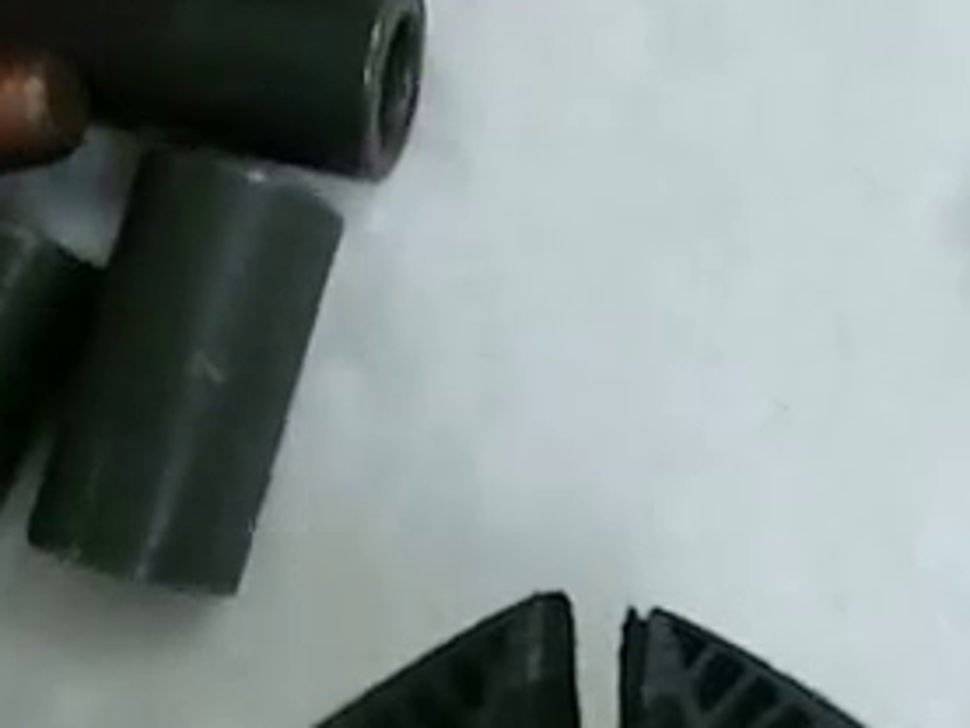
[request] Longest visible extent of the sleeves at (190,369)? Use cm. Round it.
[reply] 3
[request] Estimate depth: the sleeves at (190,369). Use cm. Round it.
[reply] 13
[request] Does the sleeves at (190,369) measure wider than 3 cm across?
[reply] No
